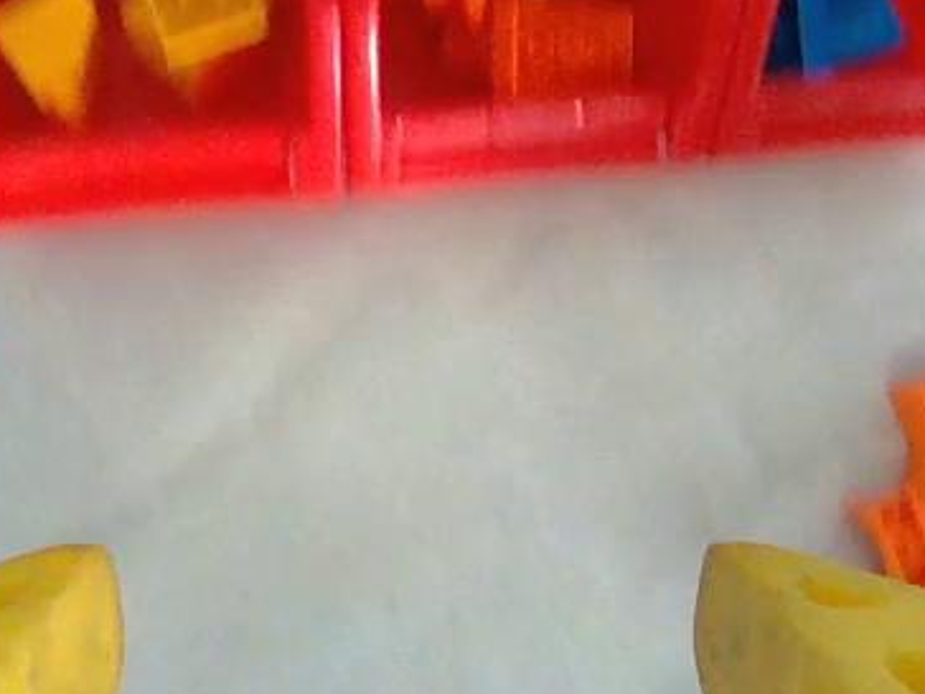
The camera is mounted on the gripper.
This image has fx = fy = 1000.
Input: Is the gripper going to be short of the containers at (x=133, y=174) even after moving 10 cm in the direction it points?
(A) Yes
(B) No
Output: (A)
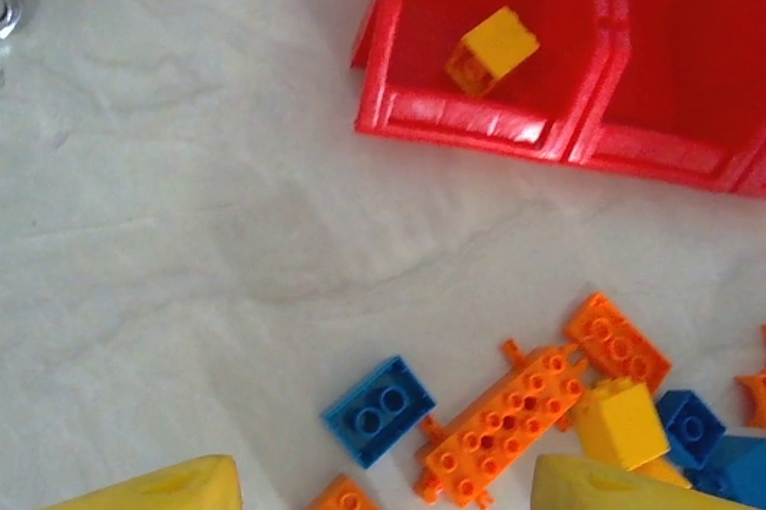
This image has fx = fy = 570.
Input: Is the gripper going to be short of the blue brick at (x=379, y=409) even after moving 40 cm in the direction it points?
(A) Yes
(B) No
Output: (B)
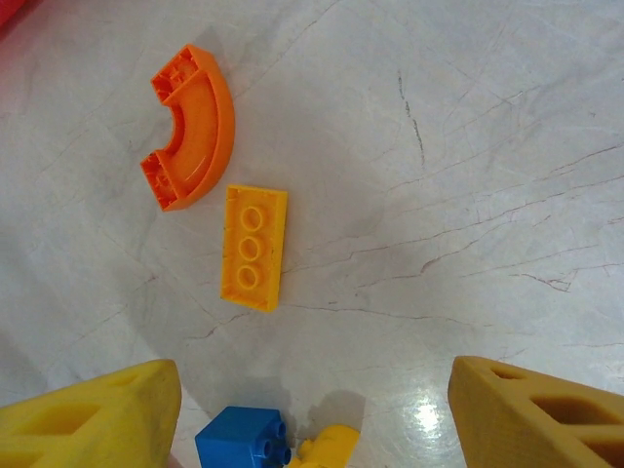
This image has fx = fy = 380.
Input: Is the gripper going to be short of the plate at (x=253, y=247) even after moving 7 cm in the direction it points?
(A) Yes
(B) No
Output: (A)
